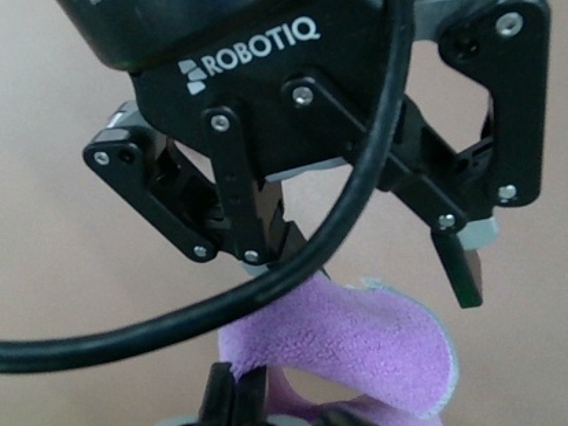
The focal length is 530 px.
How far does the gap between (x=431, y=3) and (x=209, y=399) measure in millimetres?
119

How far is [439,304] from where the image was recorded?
50.7 cm

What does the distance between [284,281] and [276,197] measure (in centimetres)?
5.4

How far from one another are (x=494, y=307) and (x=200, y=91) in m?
0.429

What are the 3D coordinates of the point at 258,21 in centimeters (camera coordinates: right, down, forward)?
(-0.6, -4.4, 12.0)

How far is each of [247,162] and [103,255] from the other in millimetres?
548

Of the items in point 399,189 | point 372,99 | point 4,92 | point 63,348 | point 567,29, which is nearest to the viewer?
point 63,348

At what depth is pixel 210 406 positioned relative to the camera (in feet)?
0.441

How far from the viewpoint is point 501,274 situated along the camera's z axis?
0.498 m

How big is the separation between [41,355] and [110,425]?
0.524 m

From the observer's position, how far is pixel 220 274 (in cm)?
59.1

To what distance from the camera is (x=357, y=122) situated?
0.134 m

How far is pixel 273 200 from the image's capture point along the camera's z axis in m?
0.170

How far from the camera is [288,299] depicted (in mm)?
166

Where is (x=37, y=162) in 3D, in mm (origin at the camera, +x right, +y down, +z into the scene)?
(-347, -72, 735)

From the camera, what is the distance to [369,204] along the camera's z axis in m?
0.562

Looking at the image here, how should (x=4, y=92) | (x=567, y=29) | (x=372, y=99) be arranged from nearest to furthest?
(x=372, y=99), (x=567, y=29), (x=4, y=92)

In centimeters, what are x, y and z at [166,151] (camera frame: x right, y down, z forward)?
(-3.9, -2.0, 17.3)

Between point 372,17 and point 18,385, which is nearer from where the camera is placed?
point 372,17

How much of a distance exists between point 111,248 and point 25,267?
133 millimetres

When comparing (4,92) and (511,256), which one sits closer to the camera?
(511,256)

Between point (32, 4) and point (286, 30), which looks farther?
point (32, 4)

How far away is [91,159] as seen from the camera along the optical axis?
162 millimetres
